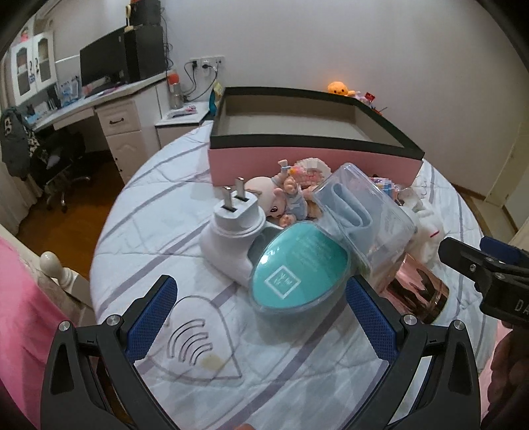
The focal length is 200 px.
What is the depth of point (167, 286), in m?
0.09
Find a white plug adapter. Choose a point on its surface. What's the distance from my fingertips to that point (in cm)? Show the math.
Where the fingertips would meet: at (259, 270), depth ≈ 13.1 cm
White plug adapter: at (231, 232), depth ≈ 12.6 cm
Forward = object depth − fingertip depth = 12.6 − 13.1 = -0.5 cm
Right of the fingertips ≈ -1.7 cm
Down from the fingertips ≈ -2.6 cm
Straight-line distance = √(forward² + right² + down²) = √((-0.5)² + (-1.7)² + (-2.6)²) = 3.1 cm
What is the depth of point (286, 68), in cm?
106.9
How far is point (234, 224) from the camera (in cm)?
12.3
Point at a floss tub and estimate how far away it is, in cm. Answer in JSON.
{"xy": [360, 212], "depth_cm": 10.1}
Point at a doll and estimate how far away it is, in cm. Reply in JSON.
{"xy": [284, 198], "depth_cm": 17.6}
